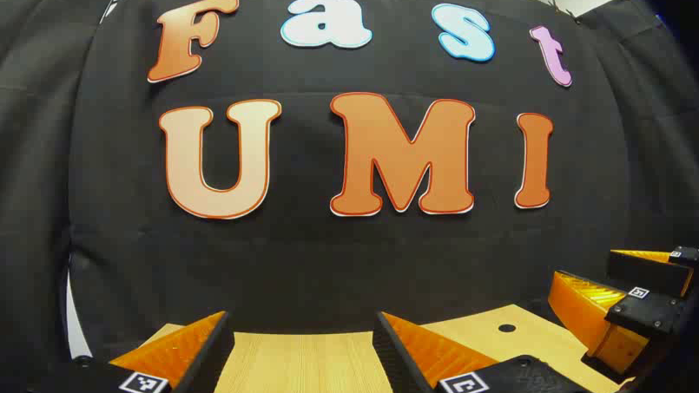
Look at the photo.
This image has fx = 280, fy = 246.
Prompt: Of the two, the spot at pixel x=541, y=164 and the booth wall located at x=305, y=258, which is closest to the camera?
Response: the booth wall located at x=305, y=258

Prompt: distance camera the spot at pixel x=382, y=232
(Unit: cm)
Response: approx. 71.0 centimetres

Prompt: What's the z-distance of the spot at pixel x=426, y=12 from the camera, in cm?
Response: approx. 71.0 centimetres

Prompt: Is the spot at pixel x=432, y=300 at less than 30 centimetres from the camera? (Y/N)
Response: N

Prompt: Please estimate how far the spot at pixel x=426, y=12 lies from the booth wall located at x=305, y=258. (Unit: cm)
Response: approx. 95.5 centimetres

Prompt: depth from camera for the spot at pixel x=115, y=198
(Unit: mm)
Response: approx. 569 millimetres

